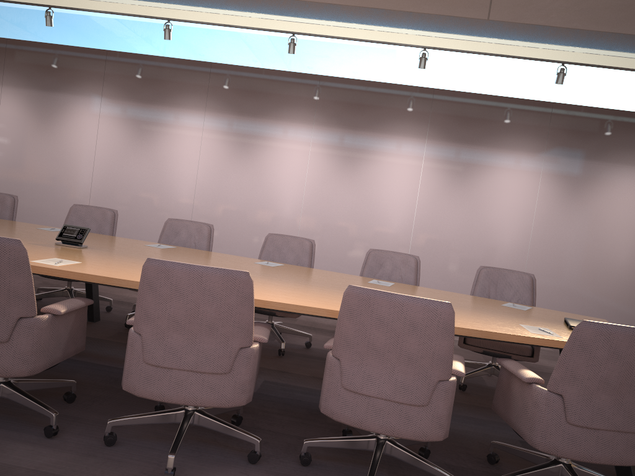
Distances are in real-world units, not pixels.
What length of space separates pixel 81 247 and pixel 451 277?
5.09 metres

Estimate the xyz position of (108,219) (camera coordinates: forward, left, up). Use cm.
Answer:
(522, 198, 17)

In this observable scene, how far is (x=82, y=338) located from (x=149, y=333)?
2.29 ft

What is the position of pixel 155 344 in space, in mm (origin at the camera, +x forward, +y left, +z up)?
(2409, 710, -469)

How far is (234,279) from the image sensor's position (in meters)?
2.36

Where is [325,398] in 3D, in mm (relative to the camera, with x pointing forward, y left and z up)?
(2525, -36, -739)

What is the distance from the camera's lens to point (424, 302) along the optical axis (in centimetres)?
230

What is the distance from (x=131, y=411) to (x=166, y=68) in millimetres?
5947

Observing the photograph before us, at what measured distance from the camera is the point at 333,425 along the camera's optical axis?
3.24 metres

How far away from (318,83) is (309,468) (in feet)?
19.3

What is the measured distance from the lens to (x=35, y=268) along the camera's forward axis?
2880mm

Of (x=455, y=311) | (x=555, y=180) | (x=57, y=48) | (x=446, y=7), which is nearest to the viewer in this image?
(x=455, y=311)

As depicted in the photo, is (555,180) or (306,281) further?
(555,180)

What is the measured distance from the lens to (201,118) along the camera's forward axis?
25.5 feet

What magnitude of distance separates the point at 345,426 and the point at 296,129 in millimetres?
5260

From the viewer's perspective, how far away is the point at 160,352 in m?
2.40

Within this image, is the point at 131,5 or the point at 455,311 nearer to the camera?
the point at 455,311

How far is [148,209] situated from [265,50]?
286cm

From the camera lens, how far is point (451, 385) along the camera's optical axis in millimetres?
2411

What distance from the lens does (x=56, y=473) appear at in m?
2.32

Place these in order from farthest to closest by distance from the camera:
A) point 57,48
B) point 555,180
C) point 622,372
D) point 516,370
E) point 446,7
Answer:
point 57,48
point 555,180
point 446,7
point 516,370
point 622,372

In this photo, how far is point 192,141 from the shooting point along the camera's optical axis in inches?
307
